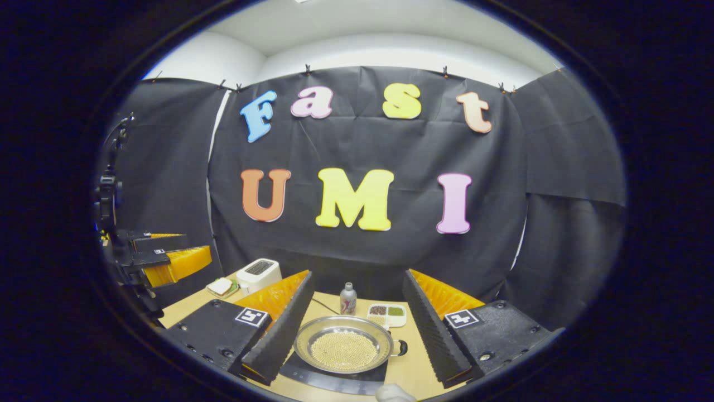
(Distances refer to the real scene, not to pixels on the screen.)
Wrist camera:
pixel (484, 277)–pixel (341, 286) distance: 758 millimetres.
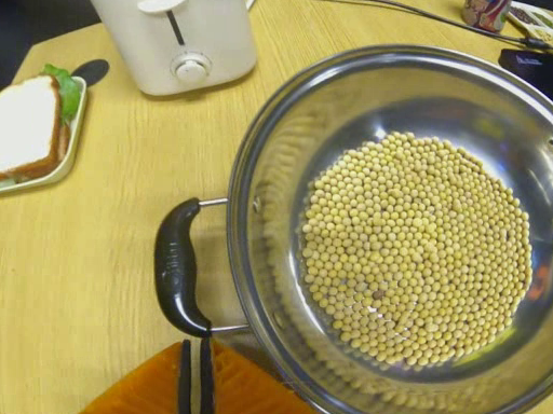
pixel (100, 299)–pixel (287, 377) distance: 153 millimetres.
